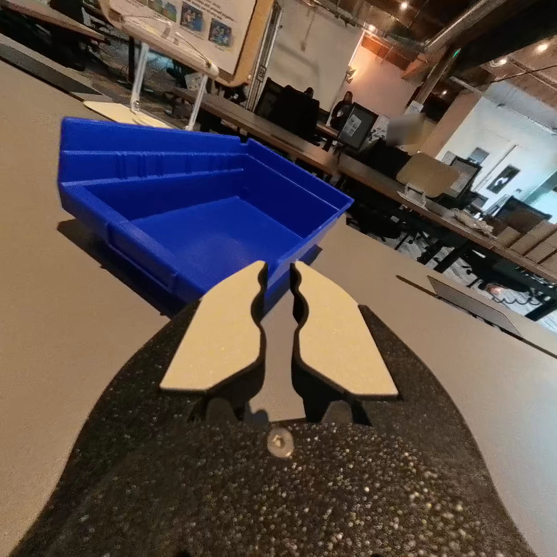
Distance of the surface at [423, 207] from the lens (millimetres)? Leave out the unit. 1625
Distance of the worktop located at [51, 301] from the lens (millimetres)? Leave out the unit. 179
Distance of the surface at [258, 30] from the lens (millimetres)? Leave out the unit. 472
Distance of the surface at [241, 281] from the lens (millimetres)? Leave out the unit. 104
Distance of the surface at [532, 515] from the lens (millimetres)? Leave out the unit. 237
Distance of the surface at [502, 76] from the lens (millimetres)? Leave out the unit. 4802
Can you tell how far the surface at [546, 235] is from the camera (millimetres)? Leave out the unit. 1776
